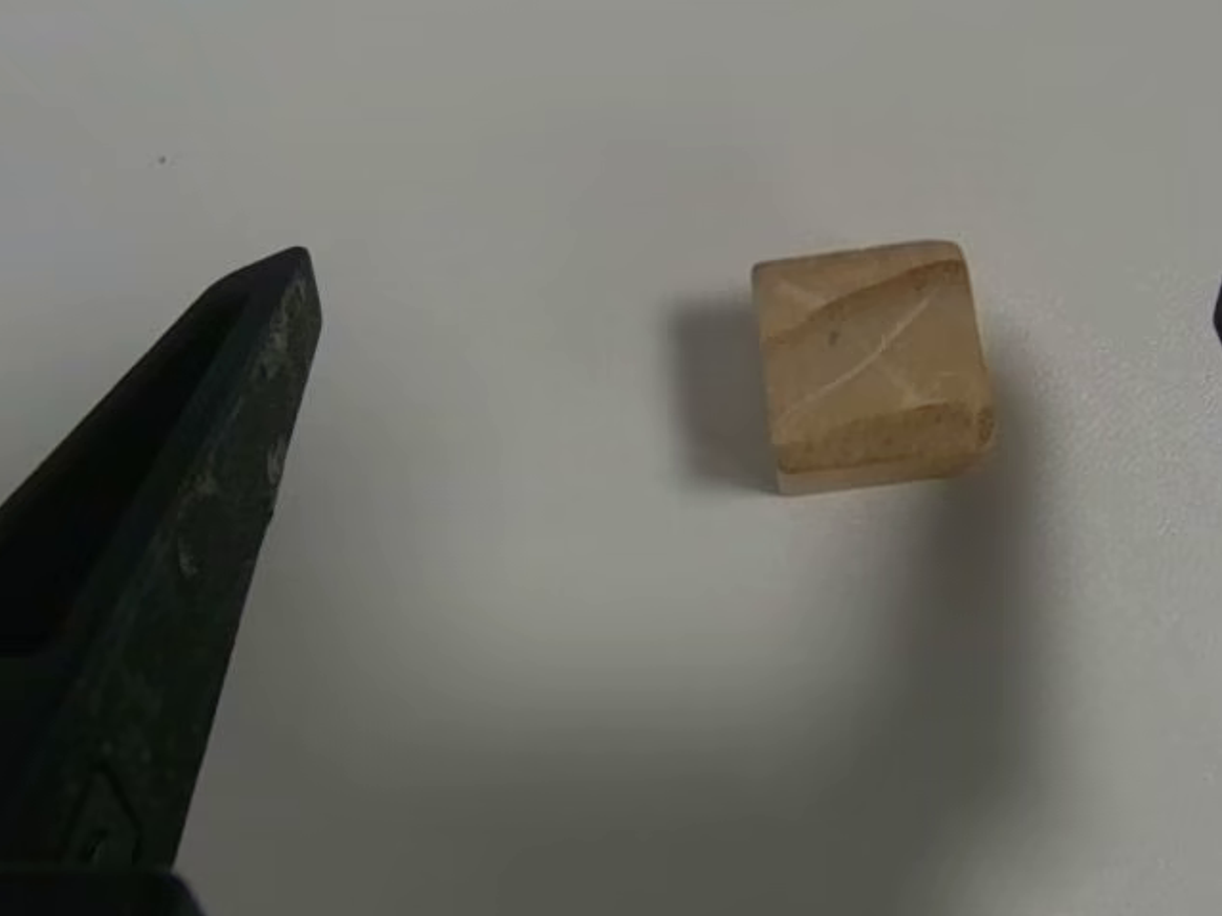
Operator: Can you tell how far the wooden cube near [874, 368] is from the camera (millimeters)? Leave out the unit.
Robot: 139
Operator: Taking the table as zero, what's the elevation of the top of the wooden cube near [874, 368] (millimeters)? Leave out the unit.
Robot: 27
